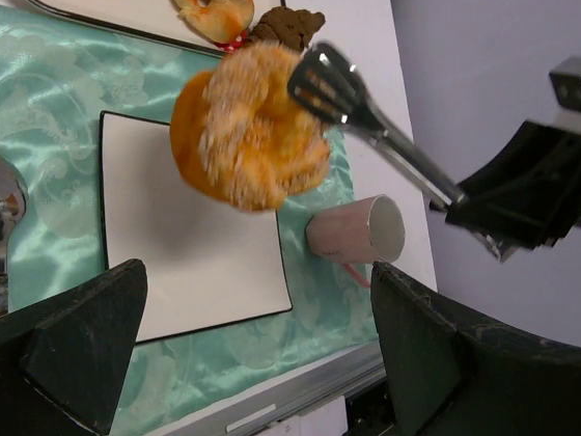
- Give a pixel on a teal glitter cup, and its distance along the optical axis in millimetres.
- I can't find the teal glitter cup in this picture.
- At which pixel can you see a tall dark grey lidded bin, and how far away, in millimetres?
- This image doesn't seem to have a tall dark grey lidded bin in it.
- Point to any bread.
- (248, 128)
